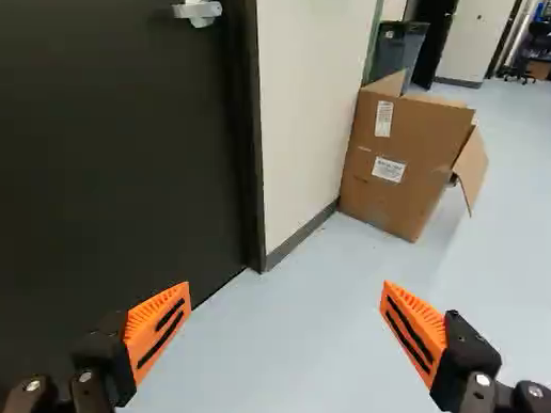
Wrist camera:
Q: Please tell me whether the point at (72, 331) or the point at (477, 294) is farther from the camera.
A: the point at (477, 294)
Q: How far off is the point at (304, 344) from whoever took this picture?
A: approx. 85.1 centimetres
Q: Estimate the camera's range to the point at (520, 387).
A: approx. 9.4 centimetres
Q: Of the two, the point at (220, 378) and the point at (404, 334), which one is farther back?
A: the point at (220, 378)
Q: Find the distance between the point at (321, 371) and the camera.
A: approx. 77.6 centimetres
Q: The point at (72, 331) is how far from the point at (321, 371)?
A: approx. 72.1 centimetres
